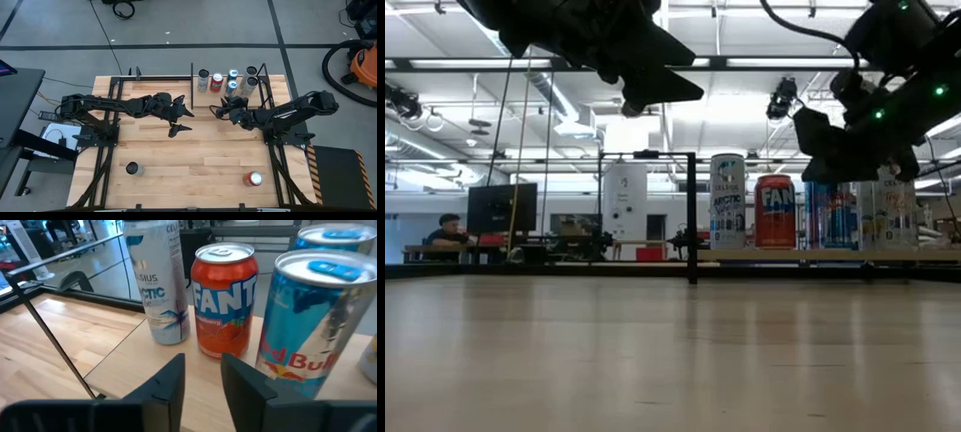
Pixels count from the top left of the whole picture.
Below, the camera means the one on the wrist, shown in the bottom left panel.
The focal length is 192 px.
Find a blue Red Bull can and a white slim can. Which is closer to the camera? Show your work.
Blue Red Bull can: pixel (311, 321), depth ~ 10.8 cm
White slim can: pixel (160, 285), depth ~ 20.8 cm
Comparison: 10.8 < 20.8
Closer to the camera: blue Red Bull can
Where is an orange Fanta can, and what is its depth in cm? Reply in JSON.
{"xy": [224, 296], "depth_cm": 17.5}
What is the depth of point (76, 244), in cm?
404.6
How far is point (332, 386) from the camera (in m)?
0.192
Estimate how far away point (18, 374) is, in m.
0.311
